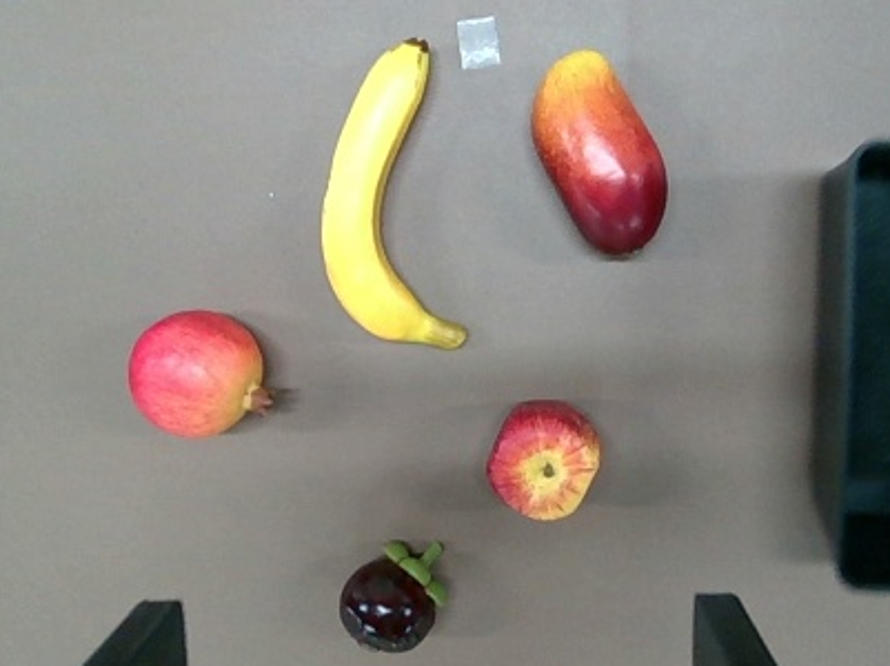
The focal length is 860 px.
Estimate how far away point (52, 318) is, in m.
0.565
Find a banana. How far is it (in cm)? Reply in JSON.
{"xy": [371, 291], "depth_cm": 52.5}
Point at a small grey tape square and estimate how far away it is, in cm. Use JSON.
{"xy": [476, 32], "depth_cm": 53.2}
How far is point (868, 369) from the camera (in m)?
0.538
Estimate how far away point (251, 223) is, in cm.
55.2
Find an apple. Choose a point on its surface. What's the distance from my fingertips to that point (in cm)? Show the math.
Where the fingertips would meet: at (445, 616), depth ≈ 16.4 cm
Apple: at (544, 458), depth ≈ 50.2 cm
Ahead = object depth − fingertip depth = 50.2 − 16.4 = 33.8 cm
Right of the fingertips ≈ 3.7 cm
Down from the fingertips ≈ 3.5 cm
Straight-line distance = √(ahead² + right² + down²) = √(33.8² + 3.7² + 3.5²) = 34.2 cm
